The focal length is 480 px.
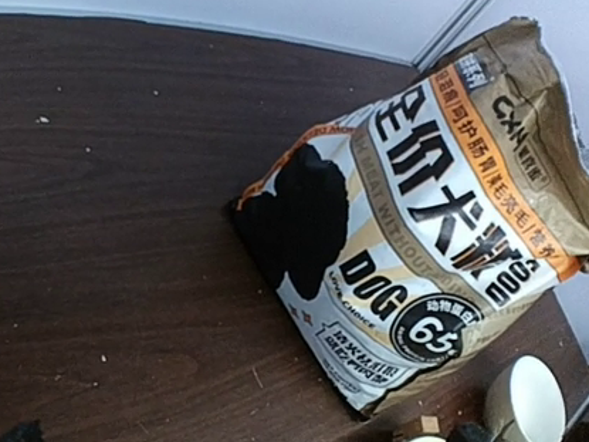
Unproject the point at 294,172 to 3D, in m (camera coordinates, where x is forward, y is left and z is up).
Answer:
(0.372, 0.000, 0.038)

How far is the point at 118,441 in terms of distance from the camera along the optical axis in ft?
0.979

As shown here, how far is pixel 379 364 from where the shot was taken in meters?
0.351

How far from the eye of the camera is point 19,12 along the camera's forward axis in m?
0.471

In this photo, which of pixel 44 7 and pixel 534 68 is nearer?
pixel 534 68

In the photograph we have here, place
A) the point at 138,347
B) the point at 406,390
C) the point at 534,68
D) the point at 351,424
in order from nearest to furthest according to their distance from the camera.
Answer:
the point at 534,68 < the point at 138,347 < the point at 406,390 < the point at 351,424

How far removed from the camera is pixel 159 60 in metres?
0.534

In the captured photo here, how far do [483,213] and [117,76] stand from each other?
0.402 m

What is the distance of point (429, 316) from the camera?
0.317 metres

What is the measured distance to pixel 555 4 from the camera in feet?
2.458

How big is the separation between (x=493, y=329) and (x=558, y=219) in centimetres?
9.9

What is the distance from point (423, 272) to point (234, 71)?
40.4cm

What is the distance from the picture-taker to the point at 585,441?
1.820ft

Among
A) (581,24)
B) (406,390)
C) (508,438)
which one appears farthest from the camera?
(581,24)

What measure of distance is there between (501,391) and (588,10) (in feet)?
2.219

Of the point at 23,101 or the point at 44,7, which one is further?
the point at 44,7

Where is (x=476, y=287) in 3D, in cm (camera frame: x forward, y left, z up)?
(30.5, -12.3, -4.5)

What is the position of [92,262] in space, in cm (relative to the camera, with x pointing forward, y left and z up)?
(36.2, 16.2, -3.4)

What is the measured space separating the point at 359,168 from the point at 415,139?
0.045 m

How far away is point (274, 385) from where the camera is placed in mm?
392

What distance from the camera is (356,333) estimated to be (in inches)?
13.67

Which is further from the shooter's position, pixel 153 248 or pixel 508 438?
pixel 508 438

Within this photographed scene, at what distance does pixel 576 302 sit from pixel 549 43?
0.478m
